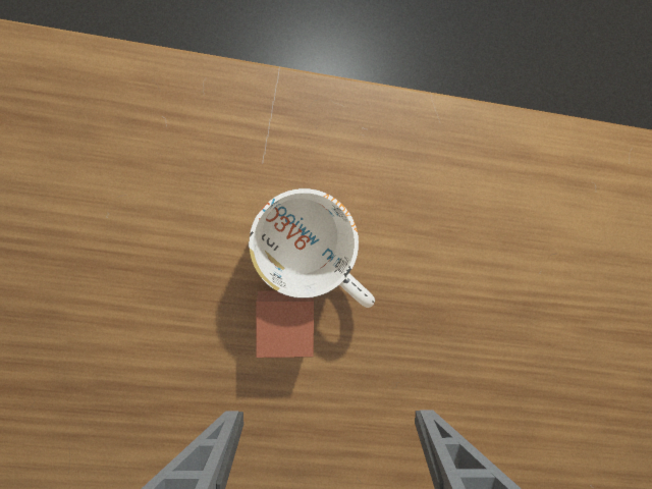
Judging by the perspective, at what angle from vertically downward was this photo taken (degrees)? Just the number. 8
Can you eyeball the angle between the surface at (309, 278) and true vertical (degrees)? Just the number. 6
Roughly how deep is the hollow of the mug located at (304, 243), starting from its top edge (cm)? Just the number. 5.8
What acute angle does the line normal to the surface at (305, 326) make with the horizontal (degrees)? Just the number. 90
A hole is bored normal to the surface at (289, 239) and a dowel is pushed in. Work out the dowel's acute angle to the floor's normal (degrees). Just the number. 0
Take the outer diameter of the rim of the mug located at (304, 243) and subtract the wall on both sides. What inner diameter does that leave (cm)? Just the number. 6.7
